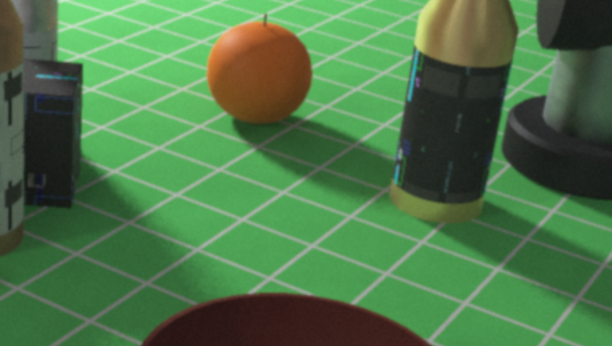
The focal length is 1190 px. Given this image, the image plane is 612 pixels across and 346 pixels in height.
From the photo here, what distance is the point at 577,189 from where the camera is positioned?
0.896 meters

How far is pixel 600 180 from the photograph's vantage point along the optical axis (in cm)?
89.0

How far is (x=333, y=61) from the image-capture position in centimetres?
111.0

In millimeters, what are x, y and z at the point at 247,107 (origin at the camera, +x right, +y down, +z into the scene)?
(-45, -50, 924)

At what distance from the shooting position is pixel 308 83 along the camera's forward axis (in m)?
0.940

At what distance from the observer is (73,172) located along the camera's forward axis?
0.790 meters

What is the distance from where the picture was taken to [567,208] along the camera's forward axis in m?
0.881

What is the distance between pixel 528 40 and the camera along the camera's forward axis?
122.5 centimetres

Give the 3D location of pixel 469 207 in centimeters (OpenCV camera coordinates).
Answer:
(11.4, 2.4, 83.9)

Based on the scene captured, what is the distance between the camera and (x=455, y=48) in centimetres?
78.5

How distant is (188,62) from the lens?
1066 millimetres
